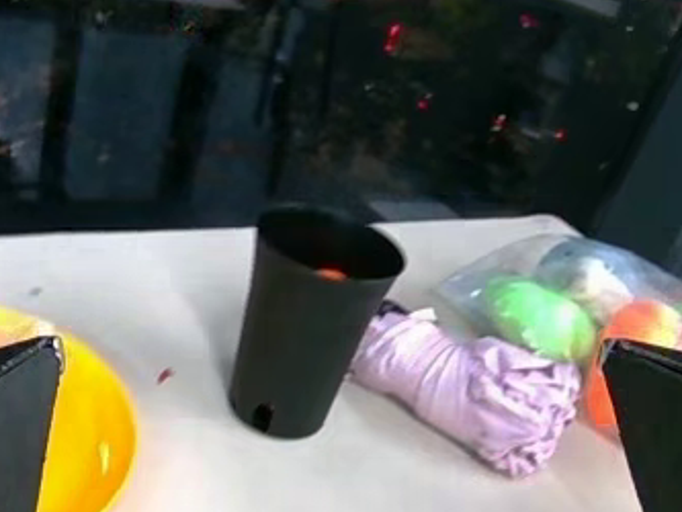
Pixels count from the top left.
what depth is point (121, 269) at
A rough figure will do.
About 56 centimeters
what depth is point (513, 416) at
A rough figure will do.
About 46 centimeters
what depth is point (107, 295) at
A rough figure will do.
About 52 centimeters
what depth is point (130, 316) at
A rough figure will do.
About 51 centimeters
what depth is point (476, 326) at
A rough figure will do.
About 61 centimeters
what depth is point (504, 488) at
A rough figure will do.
About 47 centimeters
